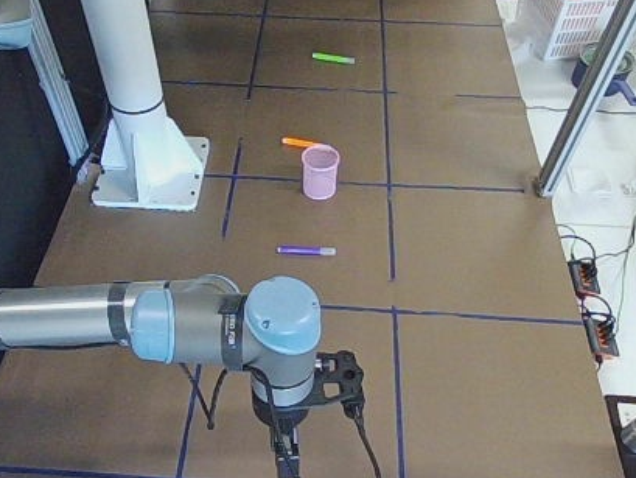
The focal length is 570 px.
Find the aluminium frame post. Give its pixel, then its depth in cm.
(546, 184), 141.1 cm
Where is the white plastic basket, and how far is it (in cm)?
(565, 0), 179.8 cm
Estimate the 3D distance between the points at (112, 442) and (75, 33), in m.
0.807
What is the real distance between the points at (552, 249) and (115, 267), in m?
1.012
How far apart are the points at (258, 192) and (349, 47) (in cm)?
72.9
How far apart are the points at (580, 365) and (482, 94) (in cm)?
92.6
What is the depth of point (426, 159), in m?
1.519
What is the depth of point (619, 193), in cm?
160.2
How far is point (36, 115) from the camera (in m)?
1.401
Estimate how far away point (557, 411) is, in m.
1.103
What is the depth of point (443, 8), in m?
1.972
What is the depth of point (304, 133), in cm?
158.3
